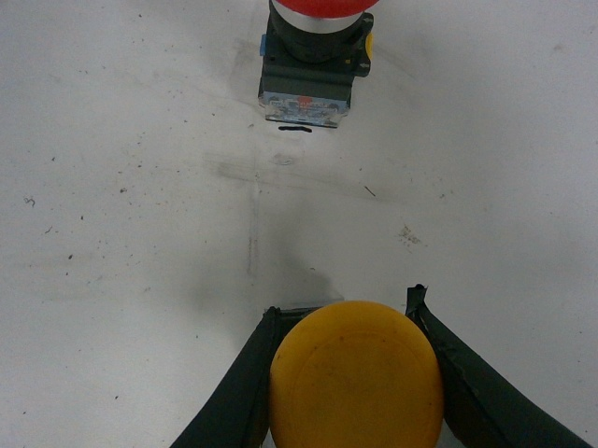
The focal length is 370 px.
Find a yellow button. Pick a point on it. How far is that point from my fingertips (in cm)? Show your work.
Where the fingertips would meet: pixel (328, 312), depth ≈ 10.0 cm
Yellow button: pixel (356, 380), depth ≈ 7.5 cm
Forward = object depth − fingertip depth = 7.5 − 10.0 = -2.5 cm
Right of the fingertips ≈ 0.4 cm
Down from the fingertips ≈ 0.8 cm
Total distance = √(forward² + right² + down²) = √((-2.5)² + 0.4² + 0.8²) = 2.7 cm
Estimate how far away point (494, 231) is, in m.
0.162
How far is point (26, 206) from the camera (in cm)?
15.1
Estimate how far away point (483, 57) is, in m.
0.176
